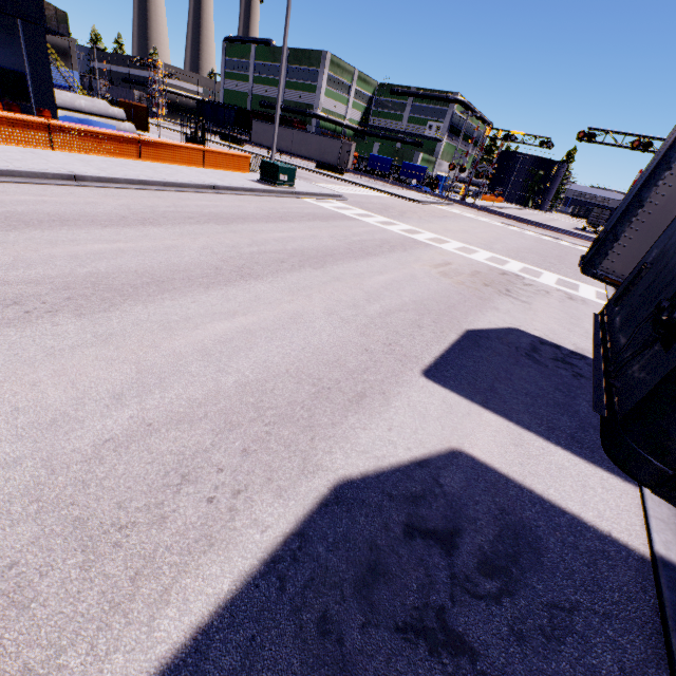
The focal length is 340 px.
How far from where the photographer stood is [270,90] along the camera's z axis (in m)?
59.3

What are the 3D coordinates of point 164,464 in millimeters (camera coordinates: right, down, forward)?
(-1495, 1086, 2908)

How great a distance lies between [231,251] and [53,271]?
139 inches

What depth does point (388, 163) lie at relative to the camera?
50.6 meters

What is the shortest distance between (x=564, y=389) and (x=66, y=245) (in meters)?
9.34

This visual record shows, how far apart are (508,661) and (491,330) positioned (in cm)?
603

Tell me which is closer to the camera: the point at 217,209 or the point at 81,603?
the point at 81,603

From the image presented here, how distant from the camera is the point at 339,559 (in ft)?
8.34

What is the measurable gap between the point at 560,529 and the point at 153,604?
343cm

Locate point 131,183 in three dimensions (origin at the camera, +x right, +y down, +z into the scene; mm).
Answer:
(-7183, -5383, 11758)

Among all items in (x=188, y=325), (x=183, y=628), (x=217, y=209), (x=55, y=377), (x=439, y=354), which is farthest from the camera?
(x=217, y=209)

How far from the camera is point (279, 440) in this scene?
340 centimetres

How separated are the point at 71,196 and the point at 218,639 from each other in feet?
36.8

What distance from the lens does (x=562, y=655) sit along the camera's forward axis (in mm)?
2311

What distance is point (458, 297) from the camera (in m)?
8.88

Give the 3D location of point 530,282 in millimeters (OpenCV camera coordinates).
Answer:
(7022, -2020, 12312)

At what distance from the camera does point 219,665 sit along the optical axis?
6.25ft

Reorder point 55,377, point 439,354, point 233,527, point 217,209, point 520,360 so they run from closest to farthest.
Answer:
point 233,527 → point 55,377 → point 439,354 → point 520,360 → point 217,209

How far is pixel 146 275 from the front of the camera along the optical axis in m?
6.02

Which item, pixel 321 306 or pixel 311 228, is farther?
pixel 311 228

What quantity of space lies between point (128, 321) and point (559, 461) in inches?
229

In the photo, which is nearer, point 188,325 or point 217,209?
point 188,325

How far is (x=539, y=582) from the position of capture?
107 inches
